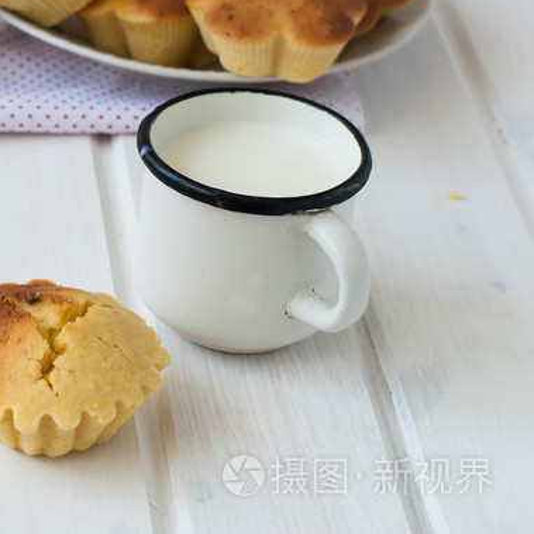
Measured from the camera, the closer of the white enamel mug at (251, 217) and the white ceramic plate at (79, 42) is the white enamel mug.
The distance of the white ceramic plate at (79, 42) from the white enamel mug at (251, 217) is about 21.5 centimetres.
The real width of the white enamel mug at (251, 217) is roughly 7.4 centimetres.
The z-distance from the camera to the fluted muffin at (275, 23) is 71.8 centimetres.
